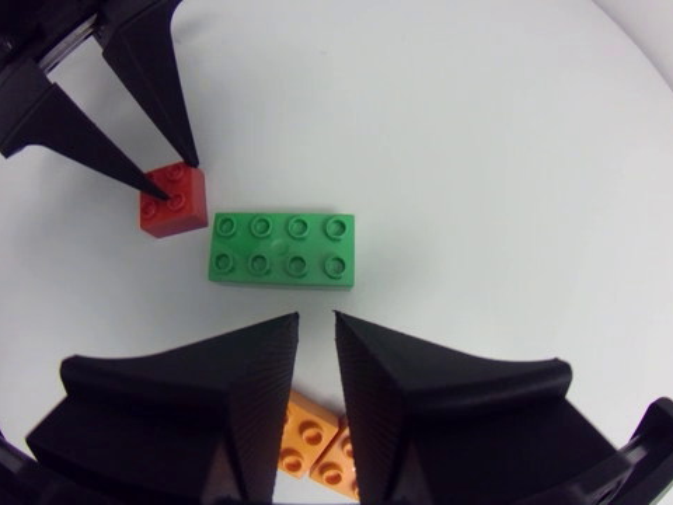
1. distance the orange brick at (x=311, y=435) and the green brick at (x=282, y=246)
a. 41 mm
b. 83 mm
b
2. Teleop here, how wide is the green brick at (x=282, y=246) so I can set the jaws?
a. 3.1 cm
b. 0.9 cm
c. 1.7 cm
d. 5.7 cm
a
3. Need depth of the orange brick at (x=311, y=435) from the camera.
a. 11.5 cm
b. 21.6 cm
a
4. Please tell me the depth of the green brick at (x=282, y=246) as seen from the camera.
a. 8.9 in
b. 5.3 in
b
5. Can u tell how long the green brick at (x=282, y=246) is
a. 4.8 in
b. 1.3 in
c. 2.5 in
c
